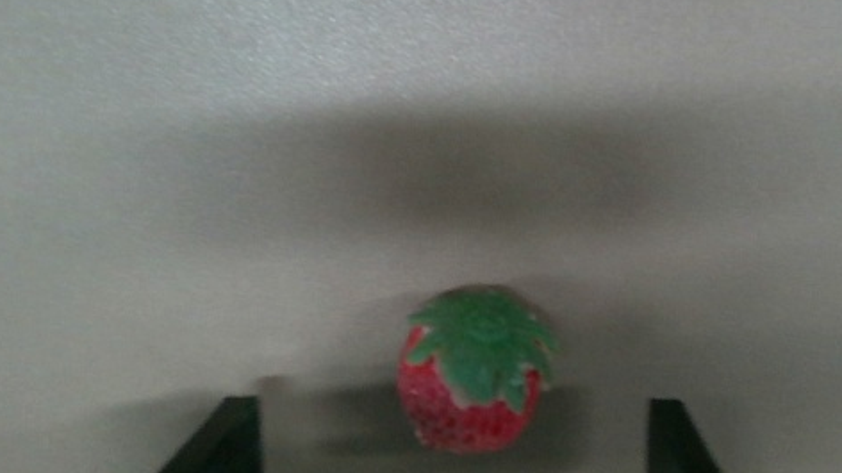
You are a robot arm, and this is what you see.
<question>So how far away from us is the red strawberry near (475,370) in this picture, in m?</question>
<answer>0.14</answer>
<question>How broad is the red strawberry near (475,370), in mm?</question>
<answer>33</answer>
